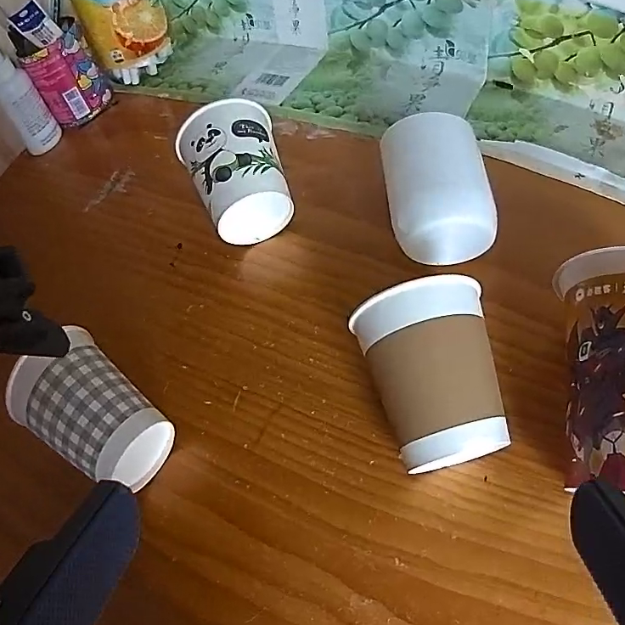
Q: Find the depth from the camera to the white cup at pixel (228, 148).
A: The camera is 32 centimeters from the white cup at pixel (228, 148).
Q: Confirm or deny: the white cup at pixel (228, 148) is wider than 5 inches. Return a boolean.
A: false
